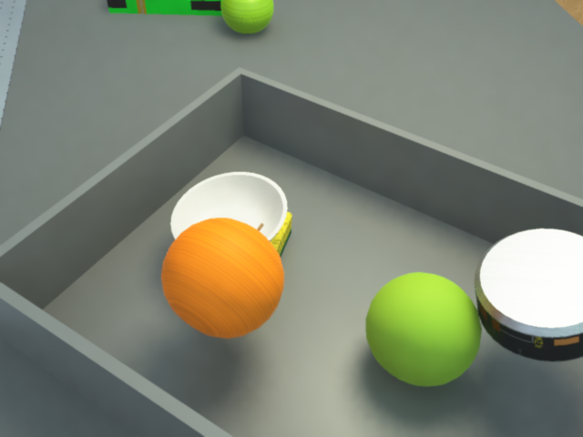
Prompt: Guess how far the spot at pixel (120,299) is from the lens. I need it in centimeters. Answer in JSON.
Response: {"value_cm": 46.7}

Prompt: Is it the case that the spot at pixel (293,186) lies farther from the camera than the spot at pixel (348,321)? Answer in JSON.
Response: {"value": true}

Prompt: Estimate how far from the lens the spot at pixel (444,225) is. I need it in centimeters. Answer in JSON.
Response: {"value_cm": 53.1}

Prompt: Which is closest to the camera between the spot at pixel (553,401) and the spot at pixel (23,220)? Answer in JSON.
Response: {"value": "spot at pixel (553,401)"}

